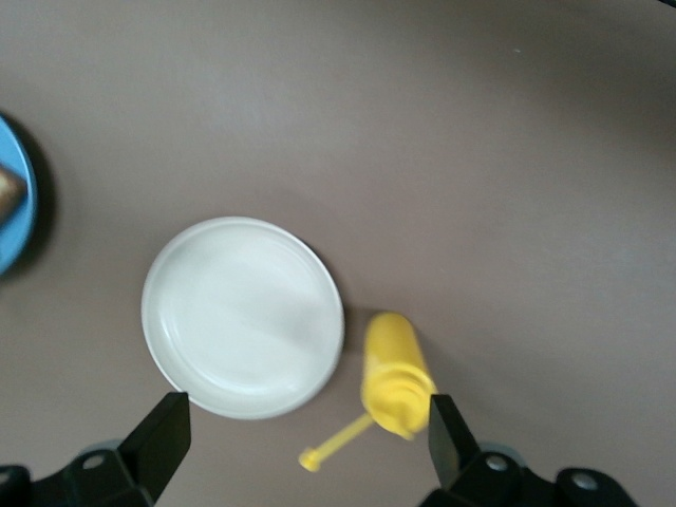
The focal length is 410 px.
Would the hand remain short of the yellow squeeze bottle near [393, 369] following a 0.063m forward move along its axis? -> yes
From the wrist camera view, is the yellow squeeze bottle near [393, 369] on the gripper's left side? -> no
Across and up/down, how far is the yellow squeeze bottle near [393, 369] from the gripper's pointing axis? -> 0.047m to the right / 0.029m down
